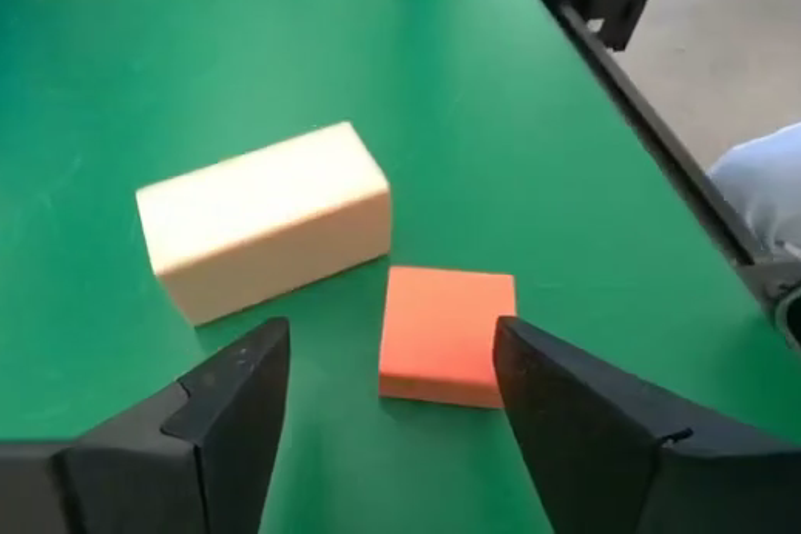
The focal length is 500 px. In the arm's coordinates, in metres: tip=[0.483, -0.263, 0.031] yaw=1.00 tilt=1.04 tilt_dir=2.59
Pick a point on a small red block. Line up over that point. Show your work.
Small red block: pixel (448, 337)
Where the gripper would land: (391, 353)
Gap right in the image ≈ 0.013 m
Gap up in the image ≈ 0.004 m
Image right, in the arm's axes = (cos(yaw), sin(yaw)) = (cos(1.00), sin(1.00)) = (0.540, 0.841)
Image up, in the arm's axes = (-sin(yaw), cos(yaw)) = (-0.841, 0.540)
Move = gap right · image right + gap up · image up = 0.013 · (0.540, 0.841) + 0.004 · (-0.841, 0.540) = (0.004, 0.013) m
New position = tip + move = (0.483, -0.263) + (0.004, 0.013) = (0.487, -0.250) m
Distance to move = √(0.004² + 0.013²) = 0.014 m
Lined up already (within 0.02 m)? 0.014 < 0.02, so yes
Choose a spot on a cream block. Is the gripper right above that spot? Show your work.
Cream block: pixel (264, 218)
Where the gripper would land: (391, 353)
Gap right in the image ≈ -0.030 m
Gap up in the image ≈ 0.030 m
Image right, in the arm's axes = (cos(yaw), sin(yaw)) = (cos(1.00), sin(1.00)) = (0.540, 0.841)
Image up, in the arm's axes = (-sin(yaw), cos(yaw)) = (-0.841, 0.540)
Move = gap right · image right + gap up · image up = -0.030 · (0.540, 0.841) + 0.030 · (-0.841, 0.540) = (-0.041, -0.009) m
New position = tip + move = (0.483, -0.263) + (-0.041, -0.009) = (0.442, -0.272) m
Distance to move = √((-0.041)² + (-0.009)²) = 0.042 m
Lined up (within 0.02 m)? 0.042 ≥ 0.02, so no
